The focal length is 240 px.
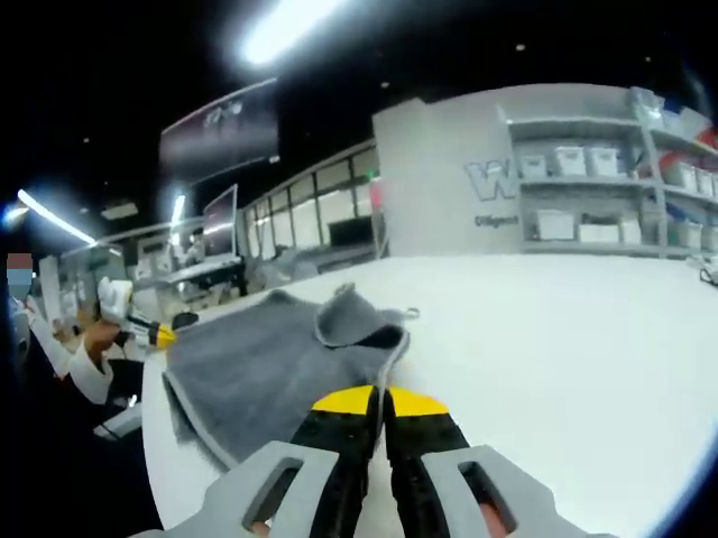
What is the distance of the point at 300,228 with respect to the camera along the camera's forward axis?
4731 mm

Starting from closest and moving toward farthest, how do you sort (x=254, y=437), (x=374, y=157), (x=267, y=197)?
(x=254, y=437) → (x=374, y=157) → (x=267, y=197)

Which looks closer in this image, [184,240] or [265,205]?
[184,240]

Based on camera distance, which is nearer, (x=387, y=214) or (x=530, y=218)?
(x=530, y=218)

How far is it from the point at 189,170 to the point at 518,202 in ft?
7.212

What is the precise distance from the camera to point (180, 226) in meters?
3.500

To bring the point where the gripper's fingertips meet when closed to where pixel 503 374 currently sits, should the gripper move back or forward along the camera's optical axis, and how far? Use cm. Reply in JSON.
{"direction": "forward", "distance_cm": 6.5}

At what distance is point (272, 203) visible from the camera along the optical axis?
5069mm

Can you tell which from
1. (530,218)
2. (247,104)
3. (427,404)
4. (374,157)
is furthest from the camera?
(374,157)

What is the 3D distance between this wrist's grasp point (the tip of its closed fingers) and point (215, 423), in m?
0.149

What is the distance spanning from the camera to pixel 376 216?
290.3 cm

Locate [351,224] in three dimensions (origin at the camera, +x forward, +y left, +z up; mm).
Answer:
(3779, 375, 883)

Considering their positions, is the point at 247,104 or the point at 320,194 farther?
the point at 320,194

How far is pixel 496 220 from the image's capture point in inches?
92.63

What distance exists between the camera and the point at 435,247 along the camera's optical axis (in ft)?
9.262

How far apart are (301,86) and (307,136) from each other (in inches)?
53.17

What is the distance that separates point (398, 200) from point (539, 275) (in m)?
2.592

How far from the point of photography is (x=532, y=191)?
2.006 meters

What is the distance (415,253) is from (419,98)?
2088 millimetres

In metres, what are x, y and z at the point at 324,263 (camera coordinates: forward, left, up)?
(2.425, 0.518, 0.158)

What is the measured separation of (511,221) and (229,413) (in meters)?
2.755

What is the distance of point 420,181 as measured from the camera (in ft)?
8.903

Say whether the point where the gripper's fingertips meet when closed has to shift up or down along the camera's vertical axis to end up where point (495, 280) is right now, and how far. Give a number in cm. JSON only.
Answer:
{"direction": "up", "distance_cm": 5.1}

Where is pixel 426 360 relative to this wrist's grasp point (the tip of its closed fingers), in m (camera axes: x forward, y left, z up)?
(0.121, -0.046, -0.034)

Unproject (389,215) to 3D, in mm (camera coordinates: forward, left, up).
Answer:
(3025, -194, 827)

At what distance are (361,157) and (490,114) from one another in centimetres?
229.4

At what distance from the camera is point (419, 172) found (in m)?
2.683
